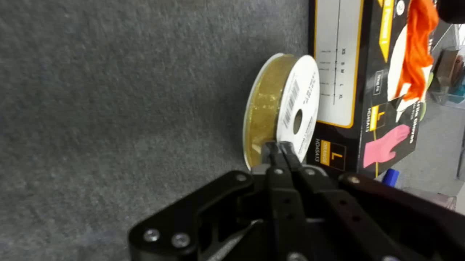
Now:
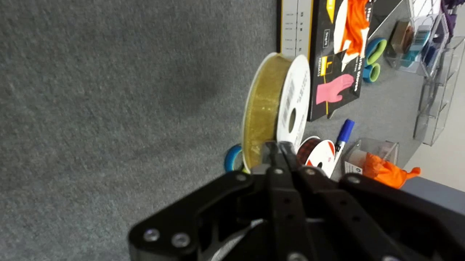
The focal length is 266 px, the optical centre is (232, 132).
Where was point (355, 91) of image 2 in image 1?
[411, 143]
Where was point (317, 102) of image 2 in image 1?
[365, 164]
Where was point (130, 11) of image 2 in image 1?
[97, 58]
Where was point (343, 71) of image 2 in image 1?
[397, 122]
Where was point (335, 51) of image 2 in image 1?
[390, 98]
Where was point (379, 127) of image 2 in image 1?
[423, 171]
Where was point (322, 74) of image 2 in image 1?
[372, 128]
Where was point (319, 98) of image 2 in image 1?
[368, 159]
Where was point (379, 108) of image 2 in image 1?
[424, 151]
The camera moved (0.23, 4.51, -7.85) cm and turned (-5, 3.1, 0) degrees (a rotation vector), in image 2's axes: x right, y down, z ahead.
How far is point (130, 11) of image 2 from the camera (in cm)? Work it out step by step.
In image 1: (97, 58)
Lens distortion: small
Without the rotation = (97, 58) rotated by (5, -3.1, 0) degrees = (74, 30)
Parallax in x = 74 - 130 = -56 px
Pixels from centre = 74 - 232 = -158 px
Depth = (focal length × move right - pixels from centre × move ahead) / parallax = (266 × 0.23 - (-158) × (-7.85)) / (-56) = (61.18 - 1240.3) / (-56) = -1179.12 / (-56) = 21.1 cm
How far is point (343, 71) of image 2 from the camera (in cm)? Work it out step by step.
In image 1: (397, 122)
Lens distortion: small
Without the rotation = (397, 122) rotated by (5, -3.1, 0) degrees = (379, 99)
Parallax in x = 379 - 343 = 36 px
Pixels from centre = 379 - 232 = 147 px
Depth = (focal length × move right - pixels from centre × move ahead) / parallax = (266 × 0.23 - 147 × (-7.85)) / 36 = (61.18 - (-1153.95)) / 36 = 1215.13 / 36 = 33.8 cm
